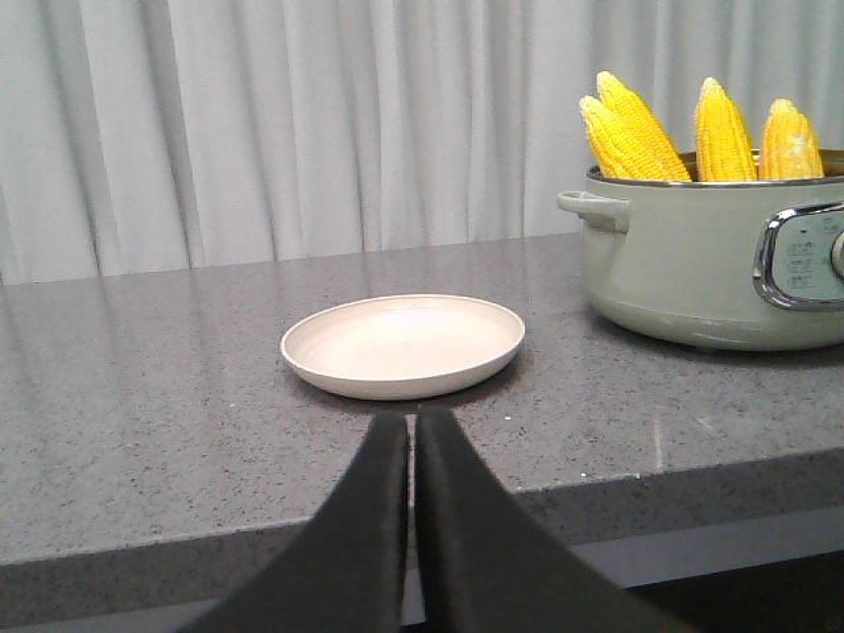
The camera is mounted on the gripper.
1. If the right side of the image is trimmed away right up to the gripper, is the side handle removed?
yes
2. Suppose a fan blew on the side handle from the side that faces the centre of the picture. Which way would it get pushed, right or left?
right
